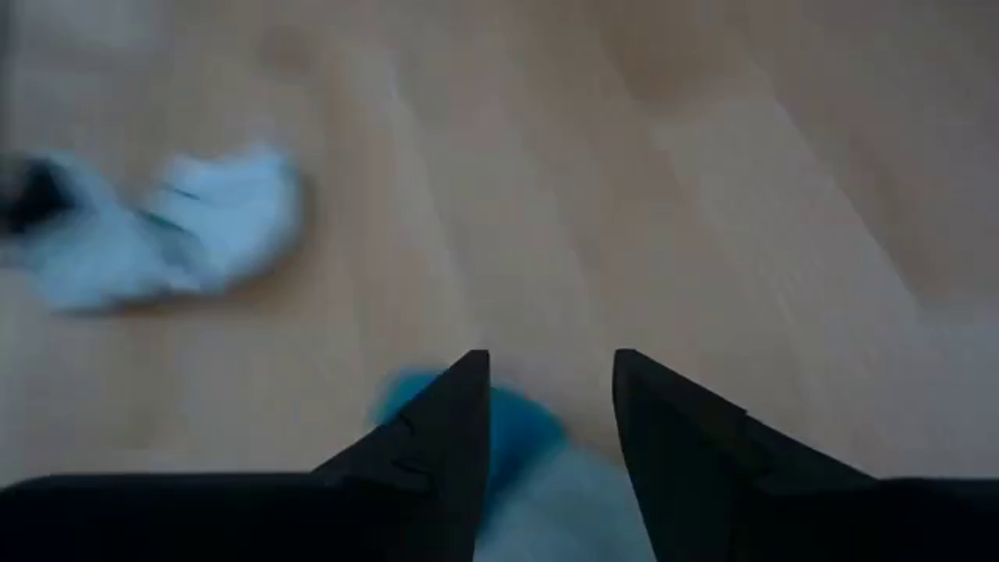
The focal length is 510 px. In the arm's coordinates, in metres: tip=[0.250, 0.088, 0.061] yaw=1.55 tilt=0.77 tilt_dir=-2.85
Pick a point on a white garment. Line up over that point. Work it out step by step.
White garment: at (113, 255)
Going straight down, the gripper lands at: (591, 407)
Gap right in the picture ≈ -0.185 m
Gap up in the picture ≈ 0.062 m
Picture right, in the arm's axes = (cos(yaw), sin(yaw)) = (cos(1.55), sin(1.55)) = (0.021, 1.000)
Picture up, in the arm's axes = (-sin(yaw), cos(yaw)) = (-1.000, 0.021)
Move = gap right * picture right + gap up * picture up = -0.185 * (0.021, 1.000) + 0.062 * (-1.000, 0.021) = (-0.066, -0.184) m
Goal = tip + move = (0.250, 0.088) + (-0.066, -0.184) = (0.184, -0.096) m
Distance to move = sqrt((-0.066)^2 + (-0.184)^2) = 0.195 m
Lined up before moving (within 0.02 m)? 0.195 >= 0.02, so no
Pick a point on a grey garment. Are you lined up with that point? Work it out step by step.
Grey garment: at (567, 517)
Going straight down, the gripper lands at: (591, 407)
Gap right in the picture ≈ -0.009 m
Gap up in the picture ≈ -0.032 m
Picture right, in the arm's axes = (cos(yaw), sin(yaw)) = (cos(1.55), sin(1.55)) = (0.021, 1.000)
Picture up, in the arm's axes = (-sin(yaw), cos(yaw)) = (-1.000, 0.021)
Move = gap right * picture right + gap up * picture up = -0.009 * (0.021, 1.000) + (-0.032) * (-1.000, 0.021) = (0.032, -0.010) m
Goal = tip + move = (0.250, 0.088) + (0.032, -0.010) = (0.282, 0.078) m
Distance to move = sqrt(0.032^2 + (-0.010)^2) = 0.034 m
Lined up (within 0.02 m)? 0.034 >= 0.02, so no
